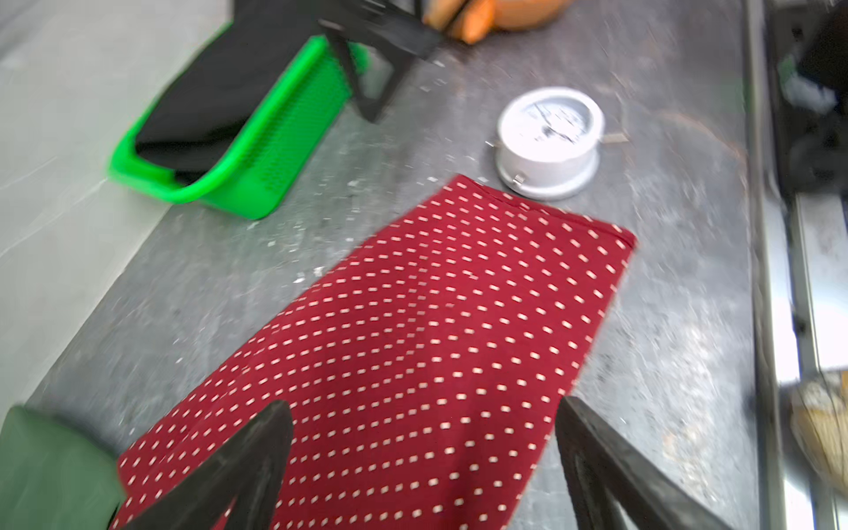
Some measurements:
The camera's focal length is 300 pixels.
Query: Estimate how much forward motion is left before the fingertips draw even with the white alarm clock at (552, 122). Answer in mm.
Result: 229 mm
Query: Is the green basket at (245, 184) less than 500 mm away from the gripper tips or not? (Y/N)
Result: Y
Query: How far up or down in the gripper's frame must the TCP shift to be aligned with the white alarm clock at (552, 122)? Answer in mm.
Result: 65 mm up
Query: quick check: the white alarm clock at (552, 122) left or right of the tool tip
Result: Right
